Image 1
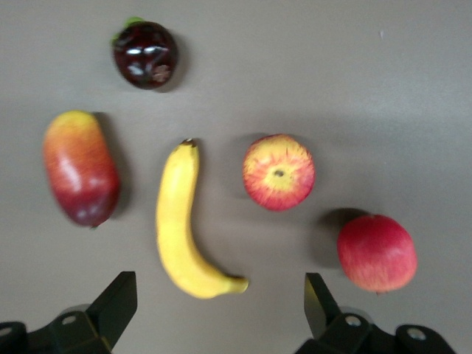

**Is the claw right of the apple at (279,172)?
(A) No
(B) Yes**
(A) No

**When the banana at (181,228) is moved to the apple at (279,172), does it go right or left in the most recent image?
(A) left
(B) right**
(B) right

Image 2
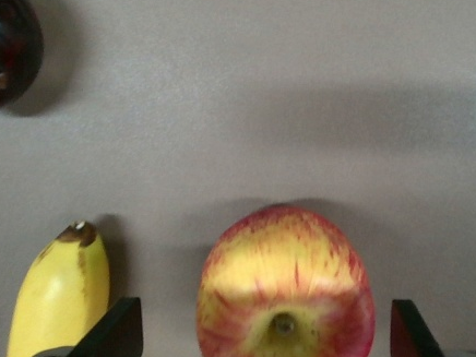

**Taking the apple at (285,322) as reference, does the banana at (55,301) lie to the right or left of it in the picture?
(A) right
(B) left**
(B) left

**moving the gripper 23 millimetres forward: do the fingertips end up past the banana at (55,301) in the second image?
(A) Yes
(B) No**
(A) Yes

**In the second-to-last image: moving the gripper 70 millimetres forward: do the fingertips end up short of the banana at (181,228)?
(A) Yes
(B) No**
(A) Yes

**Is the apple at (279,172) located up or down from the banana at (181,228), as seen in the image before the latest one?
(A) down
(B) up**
(B) up

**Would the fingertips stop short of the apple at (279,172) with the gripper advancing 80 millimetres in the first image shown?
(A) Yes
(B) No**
(A) Yes

